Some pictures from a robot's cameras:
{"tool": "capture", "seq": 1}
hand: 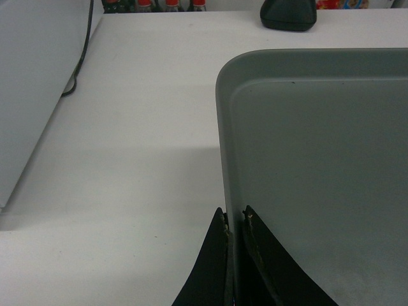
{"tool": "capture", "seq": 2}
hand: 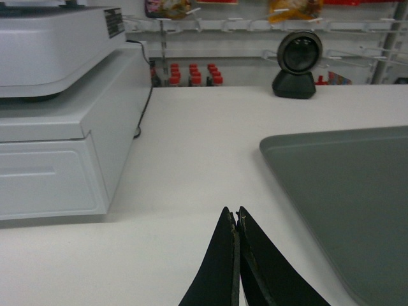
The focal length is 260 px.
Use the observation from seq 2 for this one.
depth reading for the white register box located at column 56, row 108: 210mm
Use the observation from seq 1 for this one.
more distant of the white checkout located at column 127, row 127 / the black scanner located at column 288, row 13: the black scanner
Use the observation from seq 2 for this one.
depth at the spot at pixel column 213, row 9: 924mm
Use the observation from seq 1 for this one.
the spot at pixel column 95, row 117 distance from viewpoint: 286mm
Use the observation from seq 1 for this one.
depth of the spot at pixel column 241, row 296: 82mm
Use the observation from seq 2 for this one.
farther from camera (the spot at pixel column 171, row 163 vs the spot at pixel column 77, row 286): the spot at pixel column 171, row 163
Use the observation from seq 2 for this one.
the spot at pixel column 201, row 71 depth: 1002mm
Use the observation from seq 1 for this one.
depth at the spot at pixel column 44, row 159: 244mm
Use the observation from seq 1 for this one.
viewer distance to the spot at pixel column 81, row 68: 357mm
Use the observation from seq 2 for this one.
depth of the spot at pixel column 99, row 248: 226mm
